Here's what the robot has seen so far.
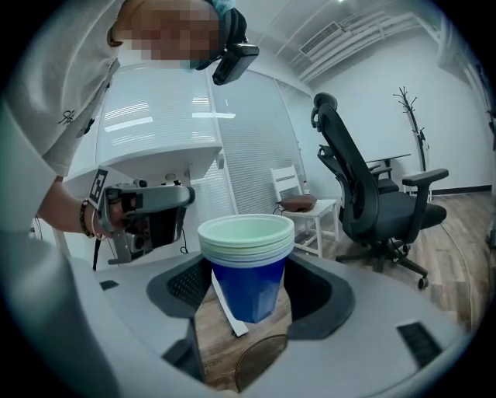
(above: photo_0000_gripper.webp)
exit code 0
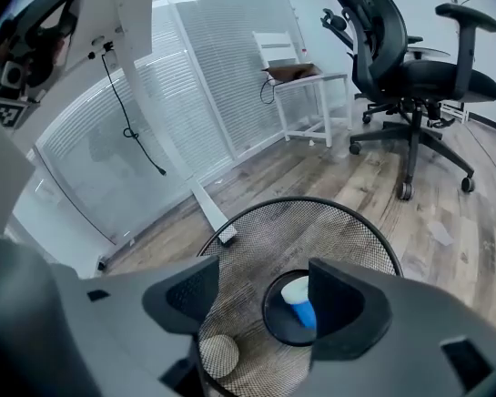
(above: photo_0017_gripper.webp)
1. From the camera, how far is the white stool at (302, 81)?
I'd estimate 57.5 centimetres.
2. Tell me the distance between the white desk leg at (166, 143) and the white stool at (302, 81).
About 75.9 centimetres apart.
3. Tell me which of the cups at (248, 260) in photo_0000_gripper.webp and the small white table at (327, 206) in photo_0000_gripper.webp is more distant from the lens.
My answer is the small white table.
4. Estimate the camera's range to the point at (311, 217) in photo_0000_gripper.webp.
That's 82.8 centimetres.
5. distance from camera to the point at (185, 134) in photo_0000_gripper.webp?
I'd say 85.6 centimetres.
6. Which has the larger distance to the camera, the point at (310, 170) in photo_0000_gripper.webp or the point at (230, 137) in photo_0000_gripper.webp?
It's the point at (310, 170) in photo_0000_gripper.webp.
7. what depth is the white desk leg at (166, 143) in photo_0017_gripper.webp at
That's 46.5 centimetres.
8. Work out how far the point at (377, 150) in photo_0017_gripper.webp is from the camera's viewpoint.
It's about 55.9 centimetres away.
